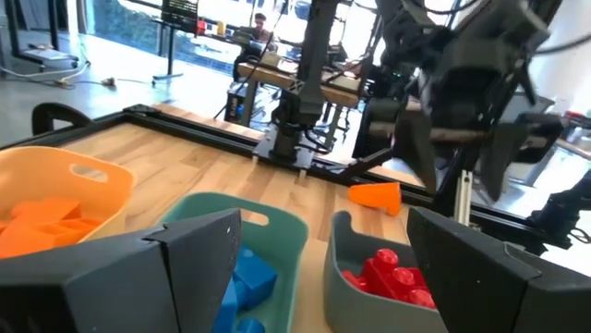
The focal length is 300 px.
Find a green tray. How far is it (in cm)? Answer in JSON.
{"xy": [275, 240], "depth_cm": 35.3}
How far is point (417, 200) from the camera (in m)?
0.663
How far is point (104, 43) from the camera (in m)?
4.355
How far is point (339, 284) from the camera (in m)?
0.290
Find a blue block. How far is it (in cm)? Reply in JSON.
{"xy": [255, 274], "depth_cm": 32.0}
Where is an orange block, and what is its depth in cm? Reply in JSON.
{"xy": [374, 195], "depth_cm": 58.9}
